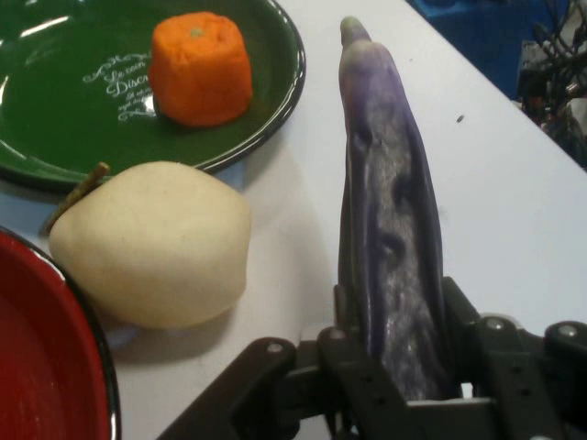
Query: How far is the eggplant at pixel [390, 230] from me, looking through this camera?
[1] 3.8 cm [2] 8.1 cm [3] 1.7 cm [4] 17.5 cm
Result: [4] 17.5 cm
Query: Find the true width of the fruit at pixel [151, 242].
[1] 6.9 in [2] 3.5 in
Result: [2] 3.5 in
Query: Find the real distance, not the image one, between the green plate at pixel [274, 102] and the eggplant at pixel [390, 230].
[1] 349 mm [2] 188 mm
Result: [2] 188 mm
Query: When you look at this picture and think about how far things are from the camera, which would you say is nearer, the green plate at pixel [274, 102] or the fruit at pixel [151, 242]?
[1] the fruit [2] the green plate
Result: [1] the fruit
